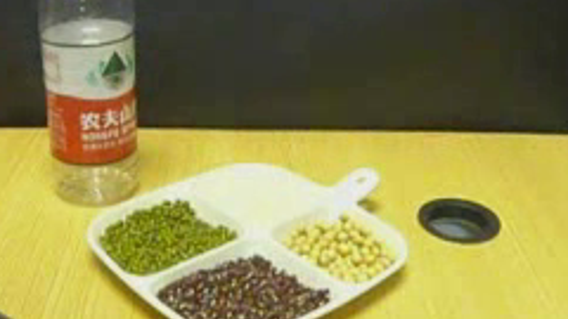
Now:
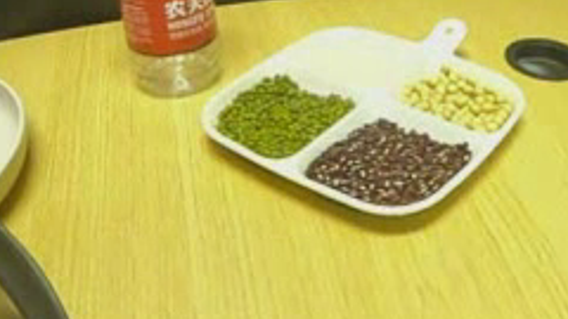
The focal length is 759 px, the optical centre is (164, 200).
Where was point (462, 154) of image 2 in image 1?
[319, 300]
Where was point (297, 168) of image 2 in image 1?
[151, 288]
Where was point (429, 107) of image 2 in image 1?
[308, 251]
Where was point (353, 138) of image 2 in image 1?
[221, 268]
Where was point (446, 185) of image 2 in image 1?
out of view
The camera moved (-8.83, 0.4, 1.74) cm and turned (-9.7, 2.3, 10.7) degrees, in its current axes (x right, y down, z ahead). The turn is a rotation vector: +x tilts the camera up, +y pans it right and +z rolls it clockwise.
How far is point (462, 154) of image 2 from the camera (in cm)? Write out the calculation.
Match in image 1: (319, 300)
Lens distortion: too large to triangulate
Depth ≈ 37.6 cm
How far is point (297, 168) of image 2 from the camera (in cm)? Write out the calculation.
Match in image 1: (151, 288)
Lens distortion: too large to triangulate
Depth ≈ 38.5 cm
